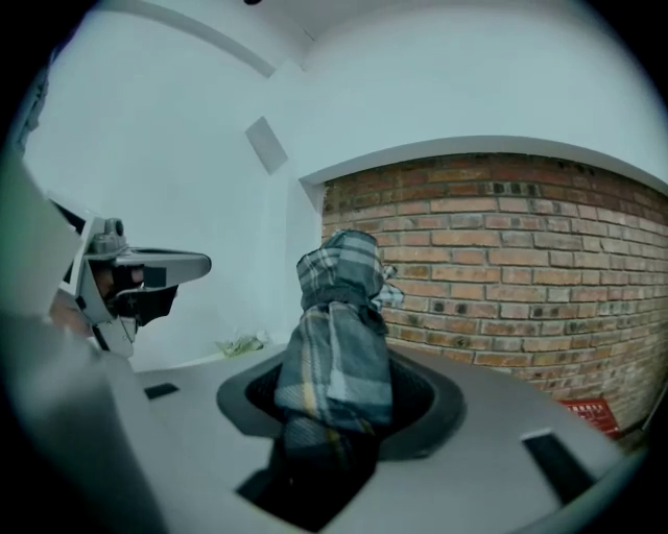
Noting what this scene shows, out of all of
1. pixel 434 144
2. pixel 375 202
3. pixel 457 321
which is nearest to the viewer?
pixel 434 144

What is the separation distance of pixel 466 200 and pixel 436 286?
12.37 inches

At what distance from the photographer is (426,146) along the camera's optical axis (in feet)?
1.25

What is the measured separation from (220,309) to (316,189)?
679 mm

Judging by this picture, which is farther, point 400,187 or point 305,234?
point 305,234

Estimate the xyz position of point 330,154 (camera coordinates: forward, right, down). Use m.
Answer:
(0.529, -0.029, -0.429)

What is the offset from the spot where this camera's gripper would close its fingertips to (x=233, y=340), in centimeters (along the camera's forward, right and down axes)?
(26.5, -28.8, 15.7)

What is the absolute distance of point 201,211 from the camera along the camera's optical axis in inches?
17.45

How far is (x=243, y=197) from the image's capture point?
1.891 feet

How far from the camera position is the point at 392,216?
0.57 m

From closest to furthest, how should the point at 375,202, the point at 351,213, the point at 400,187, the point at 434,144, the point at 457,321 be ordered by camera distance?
1. the point at 434,144
2. the point at 457,321
3. the point at 400,187
4. the point at 375,202
5. the point at 351,213

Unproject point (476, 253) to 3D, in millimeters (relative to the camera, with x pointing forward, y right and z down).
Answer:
(415, 453, -41)

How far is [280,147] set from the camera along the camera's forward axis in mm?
543

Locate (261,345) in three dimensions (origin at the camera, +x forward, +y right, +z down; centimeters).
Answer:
(37.6, -20.7, 21.6)

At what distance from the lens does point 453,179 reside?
0.44m

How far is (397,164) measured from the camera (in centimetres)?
54.6

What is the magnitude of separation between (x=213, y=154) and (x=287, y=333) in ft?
2.57

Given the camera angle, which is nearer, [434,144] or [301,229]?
[434,144]

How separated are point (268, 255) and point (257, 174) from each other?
0.38m

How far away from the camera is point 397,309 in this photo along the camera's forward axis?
22.11 inches

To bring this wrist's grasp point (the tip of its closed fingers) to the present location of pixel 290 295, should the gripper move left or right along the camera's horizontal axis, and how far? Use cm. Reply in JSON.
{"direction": "left", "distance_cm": 18.6}

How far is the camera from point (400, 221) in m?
0.55

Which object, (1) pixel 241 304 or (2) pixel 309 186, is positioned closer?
(1) pixel 241 304

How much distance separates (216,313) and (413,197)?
86.0cm

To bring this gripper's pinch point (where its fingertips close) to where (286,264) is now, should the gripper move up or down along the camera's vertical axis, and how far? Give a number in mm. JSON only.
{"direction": "up", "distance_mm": 61}

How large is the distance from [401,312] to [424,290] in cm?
11.8

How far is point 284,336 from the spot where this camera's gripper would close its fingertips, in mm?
553
